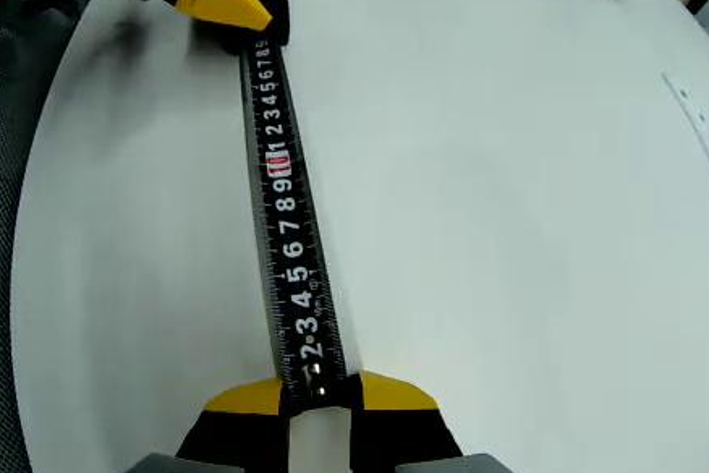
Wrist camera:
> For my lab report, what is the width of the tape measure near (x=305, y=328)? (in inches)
0.9 in
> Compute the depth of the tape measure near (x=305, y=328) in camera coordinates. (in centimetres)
11.2 cm
